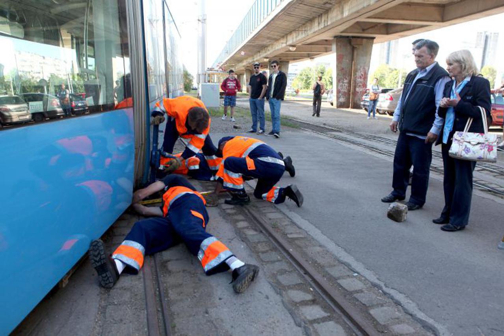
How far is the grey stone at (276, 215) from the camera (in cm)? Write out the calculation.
Opposite edges: (266, 216), (284, 214)
Actual size ≈ 22.9 cm
Size in the image = √((284 - 266)² + (216 - 214)²) = 18 px
Focal length ≈ 360 px
Depth = focal length · actual size / size in the image = 360 · 22.9 / 18 = 458.0 cm
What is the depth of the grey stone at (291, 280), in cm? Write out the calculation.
Opposite edges: (279, 282), (299, 276)
Actual size ≈ 16.5 cm
Size in the image = √((299 - 279)² + (282 - 276)²) = 21 px
Depth = focal length · actual size / size in the image = 360 · 16.5 / 21 = 282.9 cm
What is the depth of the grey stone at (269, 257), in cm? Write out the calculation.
Opposite edges: (260, 257), (279, 255)
Actual size ≈ 18.2 cm
Size in the image = √((279 - 260)² + (257 - 255)²) = 19 px
Depth = focal length · actual size / size in the image = 360 · 18.2 / 19 = 344.8 cm
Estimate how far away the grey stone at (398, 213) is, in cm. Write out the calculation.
Opposite edges: (386, 211), (407, 211)
Actual size ≈ 25.5 cm
Size in the image = 407 - 386 = 21 px
Depth = focal length · actual size / size in the image = 360 · 25.5 / 21 = 437.1 cm
